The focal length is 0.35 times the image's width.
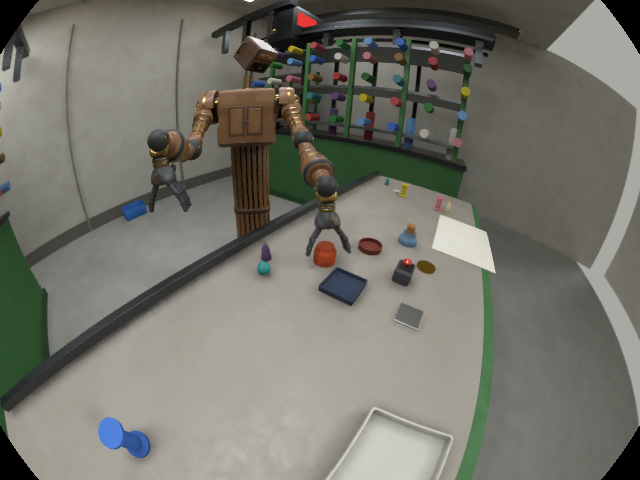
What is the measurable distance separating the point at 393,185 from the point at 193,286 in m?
1.807

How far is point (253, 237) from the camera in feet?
3.064

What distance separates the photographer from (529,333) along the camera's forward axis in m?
1.400

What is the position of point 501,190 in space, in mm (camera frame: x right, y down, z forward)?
(3724, -1016, 3431)

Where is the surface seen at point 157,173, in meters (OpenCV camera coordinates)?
(-0.508, -0.208, 0.546)

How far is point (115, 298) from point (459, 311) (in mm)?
2641

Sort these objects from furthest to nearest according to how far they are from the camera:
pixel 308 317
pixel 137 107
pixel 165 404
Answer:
pixel 137 107
pixel 308 317
pixel 165 404

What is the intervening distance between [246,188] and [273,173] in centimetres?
238.7

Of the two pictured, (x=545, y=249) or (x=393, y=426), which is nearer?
(x=393, y=426)

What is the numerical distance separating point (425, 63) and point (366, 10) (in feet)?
6.583

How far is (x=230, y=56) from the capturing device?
3.373 m

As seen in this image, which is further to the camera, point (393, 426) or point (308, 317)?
point (308, 317)

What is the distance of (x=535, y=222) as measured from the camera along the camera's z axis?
10.345 ft

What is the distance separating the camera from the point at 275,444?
1.056ft

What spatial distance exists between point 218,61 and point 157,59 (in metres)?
1.366

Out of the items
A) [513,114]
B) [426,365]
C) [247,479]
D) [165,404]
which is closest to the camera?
[247,479]

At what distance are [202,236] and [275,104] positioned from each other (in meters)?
2.063

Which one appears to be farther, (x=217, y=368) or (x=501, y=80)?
(x=501, y=80)

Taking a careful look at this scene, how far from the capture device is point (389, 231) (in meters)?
1.156

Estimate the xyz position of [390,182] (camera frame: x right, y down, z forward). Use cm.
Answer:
(67.7, -55.2, 201.8)

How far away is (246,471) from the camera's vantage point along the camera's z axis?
0.255 meters

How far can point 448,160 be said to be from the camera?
2166 mm

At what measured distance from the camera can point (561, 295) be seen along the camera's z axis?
180.4 cm
